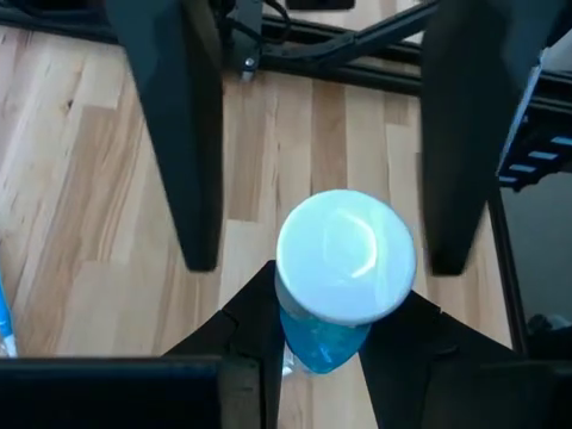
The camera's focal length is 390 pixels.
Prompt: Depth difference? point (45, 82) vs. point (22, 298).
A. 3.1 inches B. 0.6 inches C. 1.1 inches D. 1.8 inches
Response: A

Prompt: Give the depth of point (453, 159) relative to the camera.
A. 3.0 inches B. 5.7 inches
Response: A

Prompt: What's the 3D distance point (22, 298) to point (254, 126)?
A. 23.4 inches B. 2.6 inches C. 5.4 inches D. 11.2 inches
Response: D

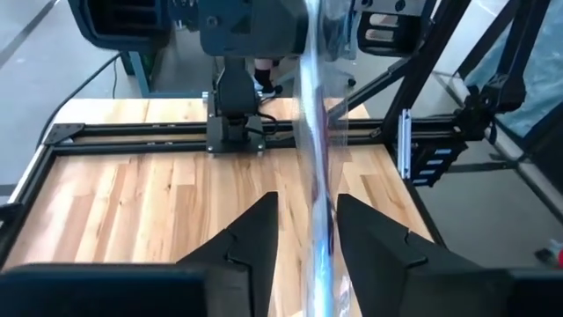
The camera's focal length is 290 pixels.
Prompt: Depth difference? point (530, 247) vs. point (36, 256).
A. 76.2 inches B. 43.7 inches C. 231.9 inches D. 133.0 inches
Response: B

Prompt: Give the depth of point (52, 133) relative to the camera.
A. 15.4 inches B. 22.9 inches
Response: B

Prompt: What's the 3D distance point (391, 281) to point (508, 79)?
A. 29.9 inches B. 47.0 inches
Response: A

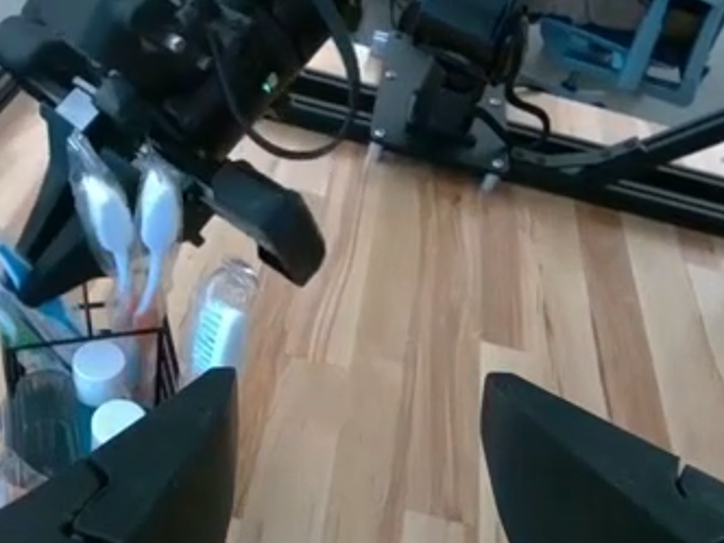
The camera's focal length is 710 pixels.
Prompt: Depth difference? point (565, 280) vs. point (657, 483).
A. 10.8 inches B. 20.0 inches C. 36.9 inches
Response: B

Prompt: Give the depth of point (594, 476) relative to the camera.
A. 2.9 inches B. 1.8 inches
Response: A

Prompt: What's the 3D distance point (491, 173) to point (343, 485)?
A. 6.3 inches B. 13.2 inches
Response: B

